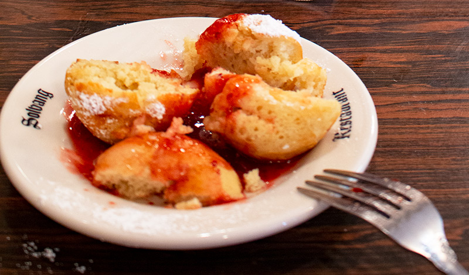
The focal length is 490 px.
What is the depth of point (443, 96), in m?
0.291
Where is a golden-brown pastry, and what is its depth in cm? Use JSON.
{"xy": [168, 169], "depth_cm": 20.6}
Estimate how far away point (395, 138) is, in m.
0.258
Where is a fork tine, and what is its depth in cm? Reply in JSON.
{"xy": [381, 182], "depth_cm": 19.2}
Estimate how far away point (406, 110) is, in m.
0.278
